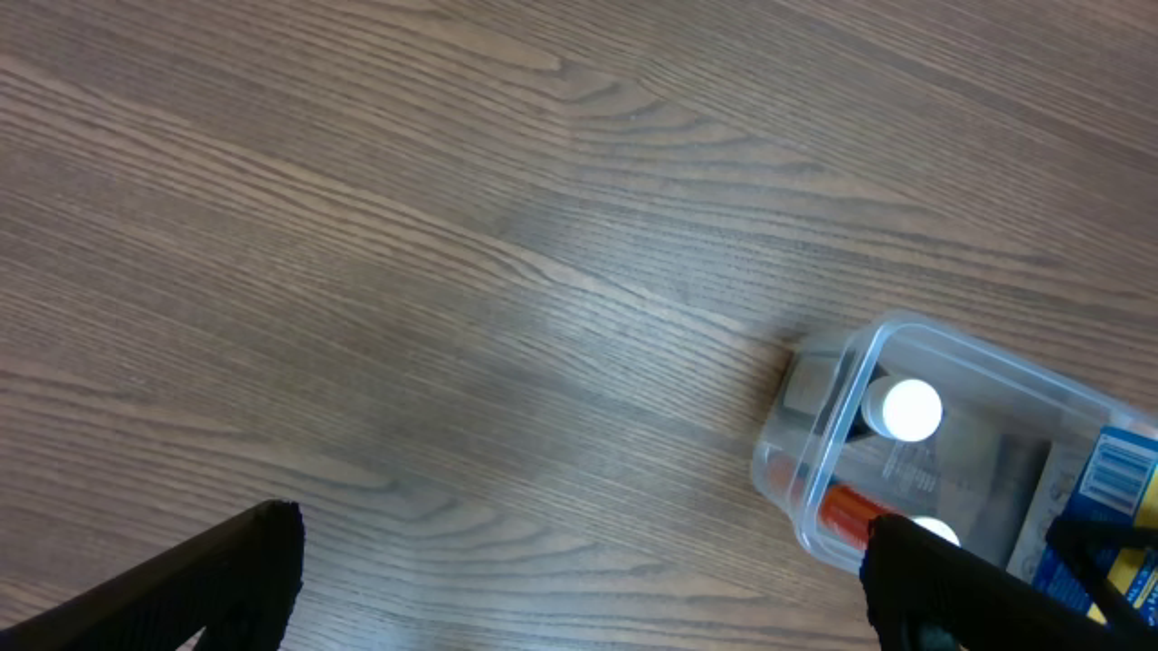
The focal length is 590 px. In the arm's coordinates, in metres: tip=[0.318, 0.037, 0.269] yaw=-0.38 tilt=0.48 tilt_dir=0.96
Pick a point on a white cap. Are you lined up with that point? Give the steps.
White cap: at (901, 400)
Spot straight below the gripper: (526, 385)
Gap right in the image ≈ 0.171 m
Gap up in the image ≈ 0.003 m
Image right, in the arm's axes = (cos(yaw), sin(yaw)) = (cos(-0.38), sin(-0.38)) = (0.929, -0.371)
Image up, in the arm's axes = (-sin(yaw), cos(yaw)) = (0.371, 0.929)
Move = gap right × image right + gap up × image up = 0.171 × (0.929, -0.371) + 0.003 × (0.371, 0.929) = (0.160, -0.061) m
Goal = tip + move = (0.318, 0.037) + (0.160, -0.061) = (0.478, -0.024) m
Length of the move = √(0.160² + (-0.061)²) = 0.171 m
Lined up (within 0.02 m)? 0.171 ≥ 0.02, so no
